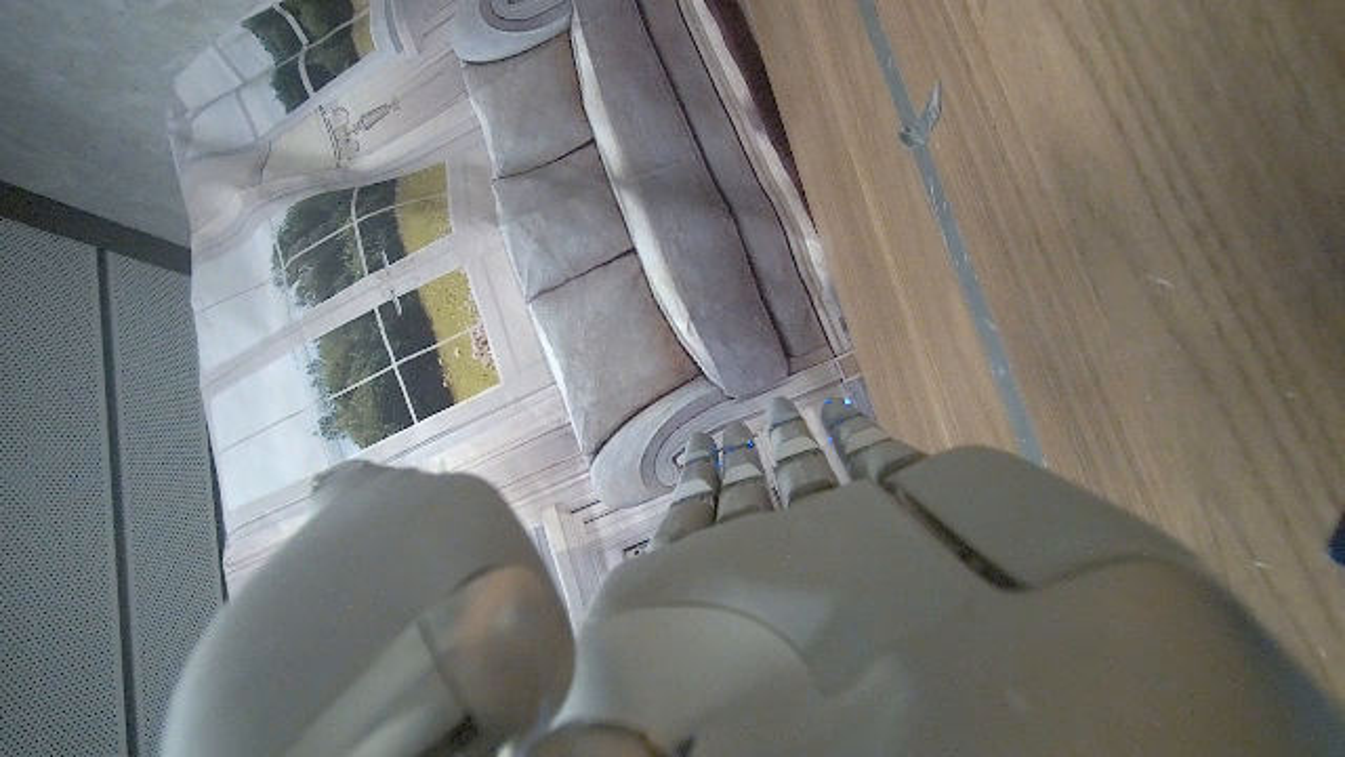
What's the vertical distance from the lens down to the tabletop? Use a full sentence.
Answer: The camera is 13.1 cm above the tabletop.
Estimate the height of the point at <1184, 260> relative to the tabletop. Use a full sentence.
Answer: Relative to the tabletop, the height of the point at <1184, 260> is 0.0 cm.
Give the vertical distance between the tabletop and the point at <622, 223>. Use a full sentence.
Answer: Relative to the tabletop, the height of the point at <622, 223> is 21.2 cm.
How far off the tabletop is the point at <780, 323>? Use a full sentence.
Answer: Relative to the tabletop, the height of the point at <780, 323> is 6.6 cm.
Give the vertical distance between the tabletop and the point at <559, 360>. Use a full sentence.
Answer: Measured up from the tabletop, the point at <559, 360> is at 32.5 cm.
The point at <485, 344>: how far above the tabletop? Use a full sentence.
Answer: The point at <485, 344> is 41.3 cm above the tabletop.
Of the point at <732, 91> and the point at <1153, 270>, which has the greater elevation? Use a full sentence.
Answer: Of the point at <732, 91> and the point at <1153, 270>, the point at <732, 91> is higher.
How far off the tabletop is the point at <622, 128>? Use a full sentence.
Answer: Measured up from the tabletop, the point at <622, 128> is at 18.6 cm.
